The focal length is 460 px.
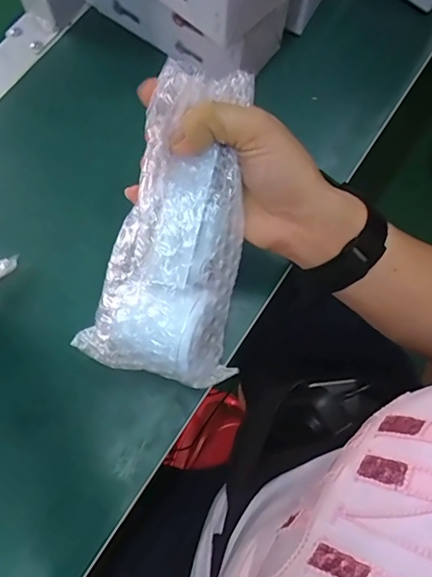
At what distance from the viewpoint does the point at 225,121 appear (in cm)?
25.4

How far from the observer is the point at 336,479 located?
23.5cm

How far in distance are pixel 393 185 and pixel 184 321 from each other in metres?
1.236

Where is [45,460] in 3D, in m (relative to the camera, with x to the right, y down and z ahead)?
(-0.140, 0.141, 0.372)

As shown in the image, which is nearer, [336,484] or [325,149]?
[336,484]

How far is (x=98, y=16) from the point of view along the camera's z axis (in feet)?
1.395

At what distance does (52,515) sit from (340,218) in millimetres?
310

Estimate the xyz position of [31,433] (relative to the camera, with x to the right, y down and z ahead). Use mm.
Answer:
(-153, 120, 377)

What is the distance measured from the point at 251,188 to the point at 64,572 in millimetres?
307

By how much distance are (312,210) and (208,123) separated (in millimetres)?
81

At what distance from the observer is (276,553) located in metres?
0.236

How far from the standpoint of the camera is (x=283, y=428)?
0.400 metres

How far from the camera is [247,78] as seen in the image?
0.268 metres

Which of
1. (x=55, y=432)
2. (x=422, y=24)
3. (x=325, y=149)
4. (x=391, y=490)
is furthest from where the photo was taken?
(x=325, y=149)

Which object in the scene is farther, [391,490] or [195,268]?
[195,268]

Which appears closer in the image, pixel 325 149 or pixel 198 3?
pixel 198 3

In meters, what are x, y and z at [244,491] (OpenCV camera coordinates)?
(0.026, 0.182, 0.408)

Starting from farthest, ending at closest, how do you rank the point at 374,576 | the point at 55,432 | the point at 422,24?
the point at 422,24 > the point at 55,432 > the point at 374,576

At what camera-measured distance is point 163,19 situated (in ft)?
1.245

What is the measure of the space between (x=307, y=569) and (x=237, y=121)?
224mm

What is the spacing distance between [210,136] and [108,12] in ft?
0.804

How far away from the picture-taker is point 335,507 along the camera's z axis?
0.222m

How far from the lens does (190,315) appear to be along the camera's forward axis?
0.859 feet
